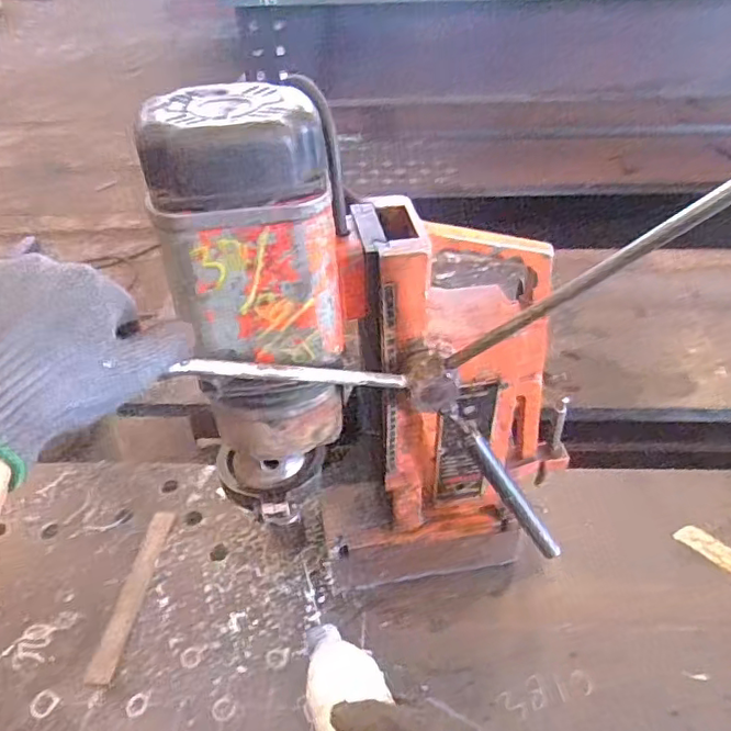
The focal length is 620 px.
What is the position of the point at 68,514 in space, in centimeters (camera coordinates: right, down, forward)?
(-41.7, 20.9, 88.7)

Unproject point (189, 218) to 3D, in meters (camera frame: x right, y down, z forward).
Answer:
(-0.128, -0.107, 0.459)

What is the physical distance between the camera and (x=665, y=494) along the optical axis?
90.5cm

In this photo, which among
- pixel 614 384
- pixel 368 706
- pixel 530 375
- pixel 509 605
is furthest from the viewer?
pixel 614 384

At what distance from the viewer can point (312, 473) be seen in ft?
2.32

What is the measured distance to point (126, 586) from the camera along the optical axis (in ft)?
2.62

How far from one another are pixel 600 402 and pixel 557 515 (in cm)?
34.2

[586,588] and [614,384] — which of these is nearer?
[586,588]

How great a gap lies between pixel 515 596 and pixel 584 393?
476 mm

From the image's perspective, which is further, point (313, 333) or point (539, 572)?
point (539, 572)

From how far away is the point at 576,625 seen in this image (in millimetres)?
756

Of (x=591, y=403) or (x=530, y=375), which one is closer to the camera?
(x=530, y=375)

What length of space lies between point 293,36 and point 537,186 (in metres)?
0.91

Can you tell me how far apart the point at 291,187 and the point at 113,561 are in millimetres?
601

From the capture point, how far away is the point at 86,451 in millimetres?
1333

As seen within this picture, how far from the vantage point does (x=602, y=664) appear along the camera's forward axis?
0.71 metres

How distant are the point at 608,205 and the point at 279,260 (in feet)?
5.86

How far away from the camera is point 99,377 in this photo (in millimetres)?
317

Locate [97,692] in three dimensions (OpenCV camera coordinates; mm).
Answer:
(-302, 368, 707)

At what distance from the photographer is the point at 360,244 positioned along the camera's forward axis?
55.3cm

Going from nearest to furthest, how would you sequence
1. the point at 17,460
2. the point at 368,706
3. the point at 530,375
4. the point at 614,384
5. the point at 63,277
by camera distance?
the point at 17,460, the point at 63,277, the point at 368,706, the point at 530,375, the point at 614,384

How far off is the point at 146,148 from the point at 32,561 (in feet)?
2.11

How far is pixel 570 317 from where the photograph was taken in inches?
47.54
